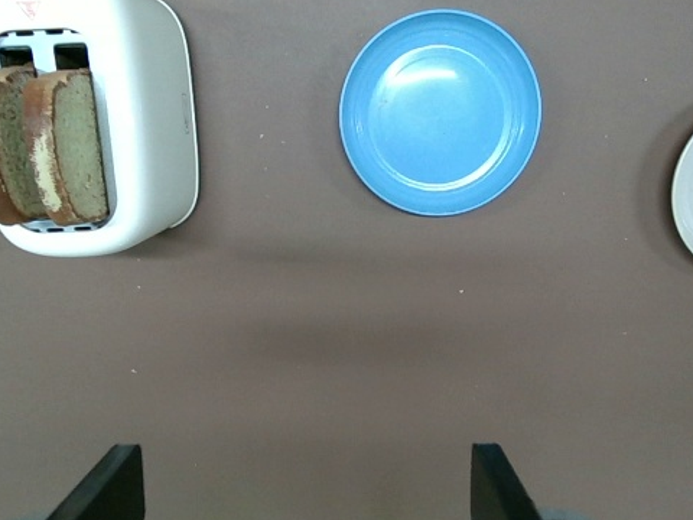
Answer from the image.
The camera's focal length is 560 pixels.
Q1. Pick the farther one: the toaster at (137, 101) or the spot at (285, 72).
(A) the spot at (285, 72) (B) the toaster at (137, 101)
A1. A

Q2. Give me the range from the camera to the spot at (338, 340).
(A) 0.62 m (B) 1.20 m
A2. A

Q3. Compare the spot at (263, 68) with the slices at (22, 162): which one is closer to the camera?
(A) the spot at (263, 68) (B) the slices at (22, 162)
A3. B

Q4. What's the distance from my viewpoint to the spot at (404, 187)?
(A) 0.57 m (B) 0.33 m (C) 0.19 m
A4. A

